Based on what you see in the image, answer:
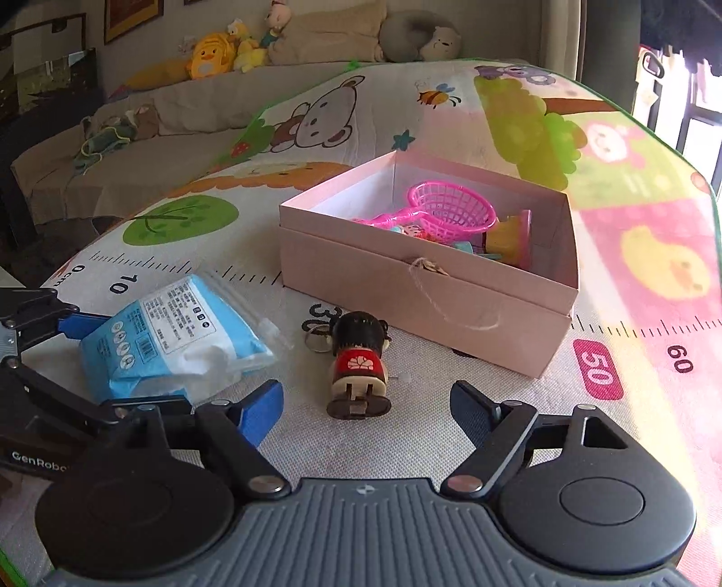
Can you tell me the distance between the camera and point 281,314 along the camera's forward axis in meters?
0.24

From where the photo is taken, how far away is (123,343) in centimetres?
14.5

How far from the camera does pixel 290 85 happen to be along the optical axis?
3.603ft

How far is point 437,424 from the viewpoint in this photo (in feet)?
0.56

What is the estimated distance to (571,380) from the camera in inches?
7.51

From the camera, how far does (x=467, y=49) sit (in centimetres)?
99.4

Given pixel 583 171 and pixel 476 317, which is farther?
pixel 583 171

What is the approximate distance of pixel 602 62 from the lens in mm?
630

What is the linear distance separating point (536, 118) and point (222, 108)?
1347mm

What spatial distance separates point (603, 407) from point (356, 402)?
0.16 meters

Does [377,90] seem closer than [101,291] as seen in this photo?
No

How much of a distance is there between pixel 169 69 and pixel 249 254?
171.9 cm

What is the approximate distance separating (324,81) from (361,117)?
0.24 metres

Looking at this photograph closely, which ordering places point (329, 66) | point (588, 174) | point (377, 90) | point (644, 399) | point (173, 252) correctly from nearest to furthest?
point (644, 399) → point (173, 252) → point (588, 174) → point (377, 90) → point (329, 66)

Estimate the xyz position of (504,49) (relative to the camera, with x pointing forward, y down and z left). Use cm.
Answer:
(94.5, -98.9, -53.7)

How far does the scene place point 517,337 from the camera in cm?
18.2

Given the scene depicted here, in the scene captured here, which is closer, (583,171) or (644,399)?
(644,399)

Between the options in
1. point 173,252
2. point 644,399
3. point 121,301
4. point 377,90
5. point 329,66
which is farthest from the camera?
point 329,66

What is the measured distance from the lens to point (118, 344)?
145mm

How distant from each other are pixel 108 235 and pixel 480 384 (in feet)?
1.51

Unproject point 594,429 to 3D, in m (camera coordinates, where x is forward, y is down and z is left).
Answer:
(0.073, 0.034, -0.063)

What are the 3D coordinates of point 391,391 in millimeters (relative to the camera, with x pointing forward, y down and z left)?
(188, 50, -15)

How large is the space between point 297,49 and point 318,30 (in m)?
0.13
